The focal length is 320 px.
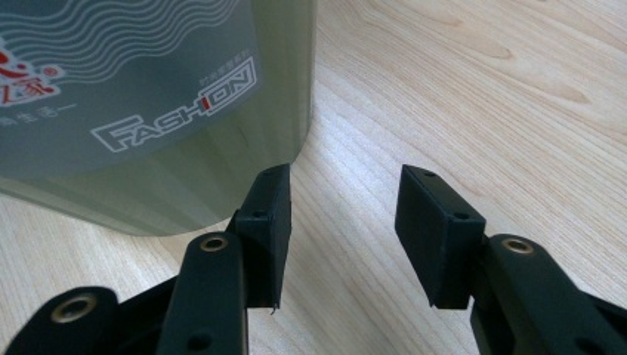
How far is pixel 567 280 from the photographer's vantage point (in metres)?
0.058

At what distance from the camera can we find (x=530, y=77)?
0.648 feet

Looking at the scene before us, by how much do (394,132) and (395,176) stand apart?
2.9cm

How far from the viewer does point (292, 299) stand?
0.482ft

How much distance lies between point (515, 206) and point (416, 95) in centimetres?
8.4

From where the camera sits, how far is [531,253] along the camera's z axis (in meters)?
0.066

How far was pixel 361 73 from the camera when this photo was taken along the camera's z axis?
20.8cm

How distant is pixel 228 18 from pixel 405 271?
0.127 metres

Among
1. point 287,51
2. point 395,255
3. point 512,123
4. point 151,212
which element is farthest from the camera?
point 512,123

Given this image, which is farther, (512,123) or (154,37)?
(512,123)

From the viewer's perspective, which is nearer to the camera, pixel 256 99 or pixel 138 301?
pixel 138 301

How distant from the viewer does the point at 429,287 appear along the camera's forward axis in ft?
0.269

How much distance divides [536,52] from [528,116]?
54mm

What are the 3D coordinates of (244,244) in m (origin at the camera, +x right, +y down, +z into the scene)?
(-0.016, 0.016, 0.074)

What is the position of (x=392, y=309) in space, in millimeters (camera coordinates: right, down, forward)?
(35, 59, 142)

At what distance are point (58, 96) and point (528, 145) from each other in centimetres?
20.4

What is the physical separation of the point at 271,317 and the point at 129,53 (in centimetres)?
12.0

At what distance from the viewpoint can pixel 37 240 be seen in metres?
0.170

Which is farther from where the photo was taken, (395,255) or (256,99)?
(395,255)

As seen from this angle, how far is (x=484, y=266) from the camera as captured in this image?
69mm

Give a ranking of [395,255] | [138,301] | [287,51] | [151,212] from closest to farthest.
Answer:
1. [138,301]
2. [287,51]
3. [151,212]
4. [395,255]

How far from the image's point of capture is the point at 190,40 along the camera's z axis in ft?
0.243

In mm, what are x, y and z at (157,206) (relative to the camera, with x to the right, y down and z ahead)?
(-62, 12, 127)
